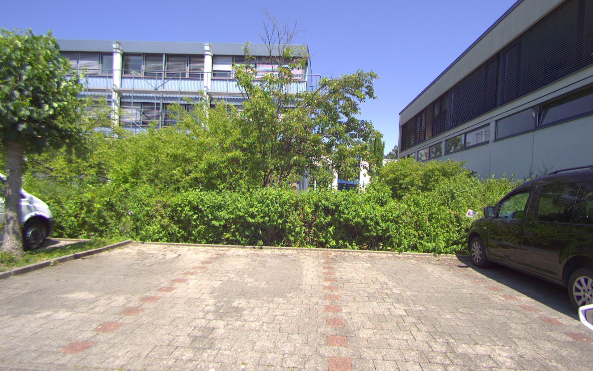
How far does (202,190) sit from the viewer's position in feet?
26.3

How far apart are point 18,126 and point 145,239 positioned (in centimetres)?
359

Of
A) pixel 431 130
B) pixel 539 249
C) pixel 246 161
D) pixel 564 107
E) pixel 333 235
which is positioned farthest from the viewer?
pixel 431 130

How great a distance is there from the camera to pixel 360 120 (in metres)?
11.0

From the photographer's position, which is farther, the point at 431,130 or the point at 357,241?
the point at 431,130

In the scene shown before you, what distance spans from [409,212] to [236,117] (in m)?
5.53

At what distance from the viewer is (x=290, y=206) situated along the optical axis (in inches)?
320

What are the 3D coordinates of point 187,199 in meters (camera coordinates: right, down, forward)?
(-2.83, 0.28, 7.75)

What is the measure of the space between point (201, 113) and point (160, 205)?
2.93 meters

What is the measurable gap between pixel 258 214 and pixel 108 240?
11.4 ft

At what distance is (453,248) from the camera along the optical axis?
7675 mm

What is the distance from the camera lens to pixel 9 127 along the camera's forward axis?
16.1 ft

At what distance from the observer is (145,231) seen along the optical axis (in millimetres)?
7813

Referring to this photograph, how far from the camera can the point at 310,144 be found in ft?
32.6

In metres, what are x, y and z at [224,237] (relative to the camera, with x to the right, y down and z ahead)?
(-1.95, 1.25, 7.93)

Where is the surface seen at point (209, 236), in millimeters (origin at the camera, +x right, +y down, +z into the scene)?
(-2315, 1202, 7898)

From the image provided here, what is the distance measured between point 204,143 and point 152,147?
1.96 m

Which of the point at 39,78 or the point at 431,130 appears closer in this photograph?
the point at 39,78

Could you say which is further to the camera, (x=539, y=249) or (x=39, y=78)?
(x=39, y=78)

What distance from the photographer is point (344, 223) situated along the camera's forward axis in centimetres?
762

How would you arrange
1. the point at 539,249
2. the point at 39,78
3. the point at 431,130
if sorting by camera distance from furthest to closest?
the point at 431,130 → the point at 39,78 → the point at 539,249

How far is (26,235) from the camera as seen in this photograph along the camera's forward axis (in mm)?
6676

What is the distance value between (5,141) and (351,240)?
7.02 metres
